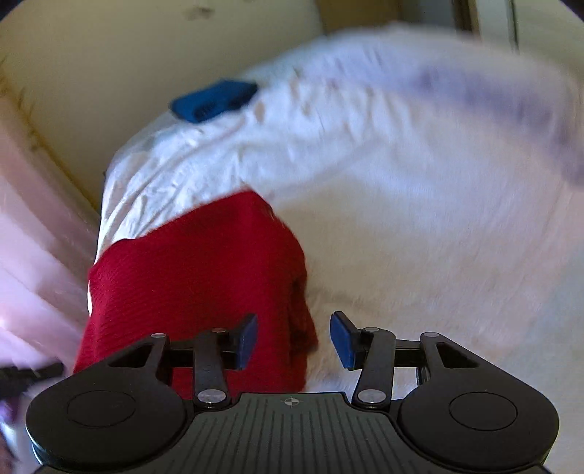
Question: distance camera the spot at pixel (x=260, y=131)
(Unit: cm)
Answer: around 56.2 centimetres

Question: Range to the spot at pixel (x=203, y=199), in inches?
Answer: around 16.5 inches

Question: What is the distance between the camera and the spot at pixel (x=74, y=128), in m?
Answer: around 1.265 metres

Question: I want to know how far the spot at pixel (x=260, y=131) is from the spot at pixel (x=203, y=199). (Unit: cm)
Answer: around 24.3 centimetres

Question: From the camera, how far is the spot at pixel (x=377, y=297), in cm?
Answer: around 24.6 centimetres

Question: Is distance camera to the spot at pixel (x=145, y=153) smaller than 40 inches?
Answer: yes

